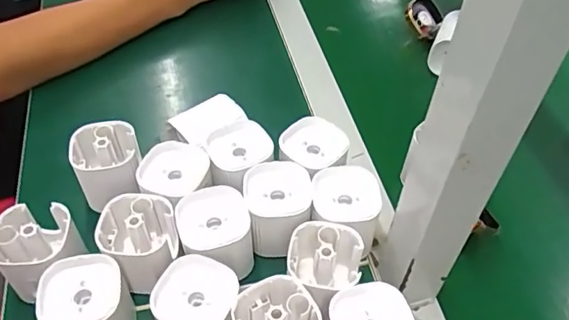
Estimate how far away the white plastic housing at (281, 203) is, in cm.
43.6
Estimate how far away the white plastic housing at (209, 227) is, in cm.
41.5
